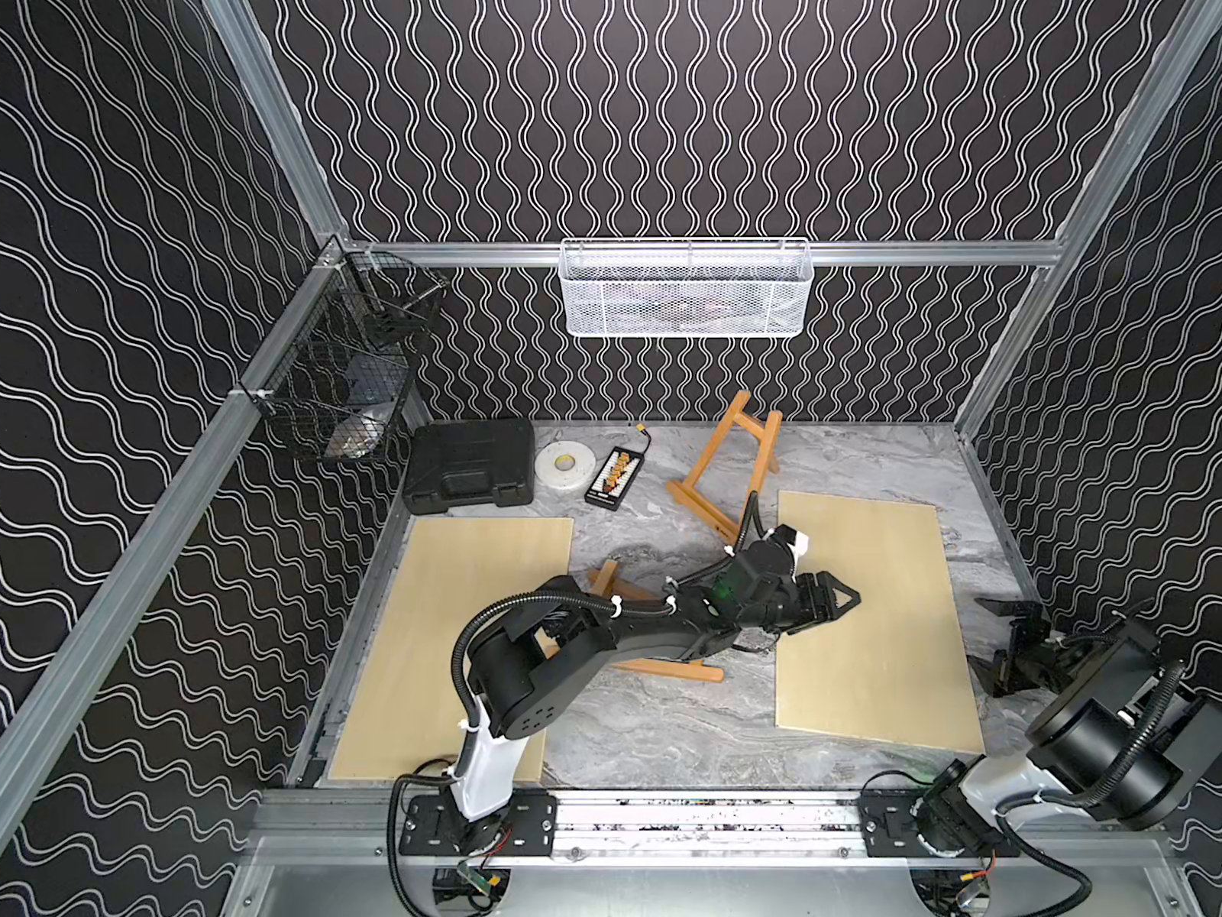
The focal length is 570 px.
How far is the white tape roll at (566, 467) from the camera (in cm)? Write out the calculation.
Edge pixels: (535, 467), (596, 467)
Actual size ≈ 12.5 cm
Size in pixels = 596 - 535 = 61 px
Distance from the camera = focal length * actual size / size in pixels = 570 * 12.5 / 61 = 116.8 cm
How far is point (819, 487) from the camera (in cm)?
112.6
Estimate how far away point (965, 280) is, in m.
1.006
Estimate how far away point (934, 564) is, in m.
1.019
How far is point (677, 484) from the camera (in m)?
1.068
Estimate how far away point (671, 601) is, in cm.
62.2
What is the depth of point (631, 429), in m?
1.247
